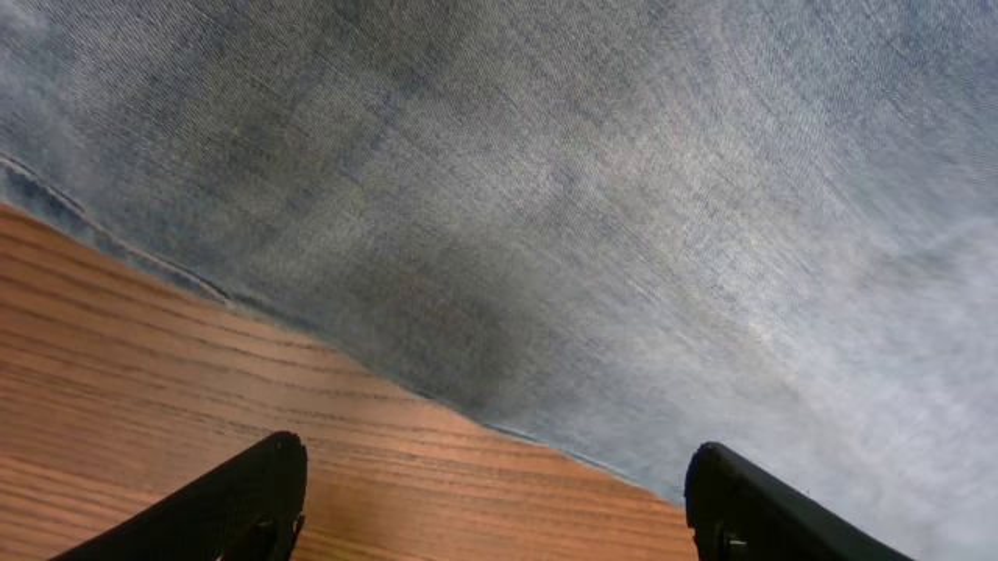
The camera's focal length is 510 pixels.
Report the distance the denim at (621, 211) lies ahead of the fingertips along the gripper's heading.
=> 3.0 inches or so.
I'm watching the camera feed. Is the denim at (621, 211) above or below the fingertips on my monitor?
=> In the 2D image, the denim at (621, 211) is above the fingertips.
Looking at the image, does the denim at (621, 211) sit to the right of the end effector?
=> Yes
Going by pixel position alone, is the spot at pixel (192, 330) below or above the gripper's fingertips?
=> In the image, the spot at pixel (192, 330) is above the gripper's fingertips.
